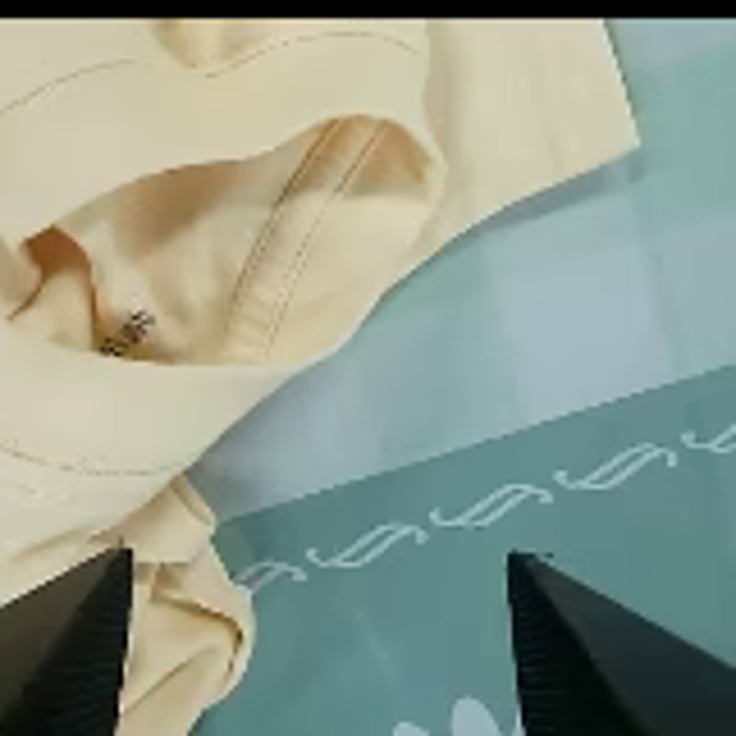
Along the camera's viewing axis, pixel (322, 409) is 28.7 cm out.
The image puts pixel (390, 272) at a depth of 26.9 cm.
From where the picture was taken, pixel (436, 107) is about 27.1 cm away.
The straight-line distance between pixel (445, 555) and pixel (390, 272) is 8.1 cm.
A string stretched from pixel (322, 409) to pixel (459, 537) would measure 5.2 cm.
The direct distance between pixel (354, 176) and pixel (436, 107) works out to 2.8 cm.
The range from the camera to pixel (372, 537) is 29.5 cm.
